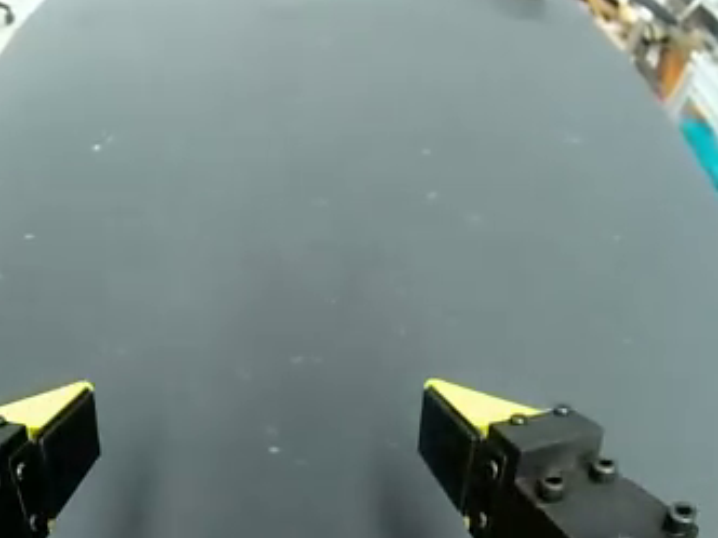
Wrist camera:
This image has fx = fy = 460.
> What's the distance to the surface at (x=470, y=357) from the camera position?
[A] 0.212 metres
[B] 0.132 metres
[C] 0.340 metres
[A]
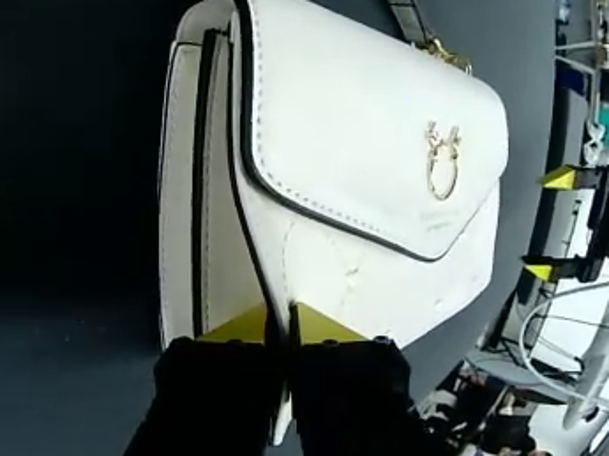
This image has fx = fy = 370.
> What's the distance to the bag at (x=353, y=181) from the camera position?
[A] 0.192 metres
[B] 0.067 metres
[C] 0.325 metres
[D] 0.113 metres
[D]
